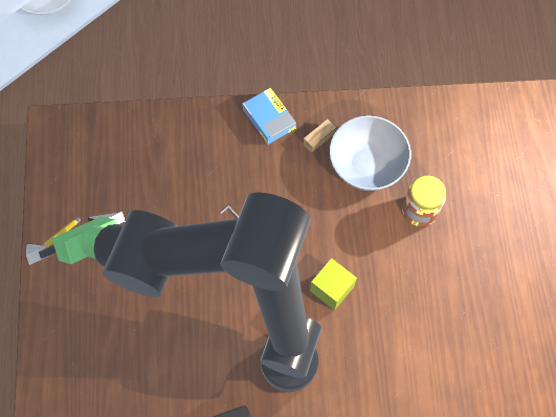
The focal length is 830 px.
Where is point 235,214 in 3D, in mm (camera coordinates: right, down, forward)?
(-82, 11, 1591)

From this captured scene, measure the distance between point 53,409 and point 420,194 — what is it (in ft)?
2.475

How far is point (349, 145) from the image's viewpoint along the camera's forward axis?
1.638 metres

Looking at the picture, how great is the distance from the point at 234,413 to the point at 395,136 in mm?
611

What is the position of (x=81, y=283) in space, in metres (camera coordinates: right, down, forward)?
(-0.364, 0.138, 1.539)

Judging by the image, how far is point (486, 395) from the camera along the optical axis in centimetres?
146.6

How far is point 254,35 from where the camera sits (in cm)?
249.6

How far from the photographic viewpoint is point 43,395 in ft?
4.794

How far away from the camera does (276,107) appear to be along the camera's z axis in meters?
1.651

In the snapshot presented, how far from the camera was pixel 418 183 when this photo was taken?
151.8cm

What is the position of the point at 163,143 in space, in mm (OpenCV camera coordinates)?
(-225, -129, 1649)

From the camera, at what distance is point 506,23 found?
2.519 m

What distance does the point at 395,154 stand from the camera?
1.627 m

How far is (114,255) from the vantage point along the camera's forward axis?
3.350ft
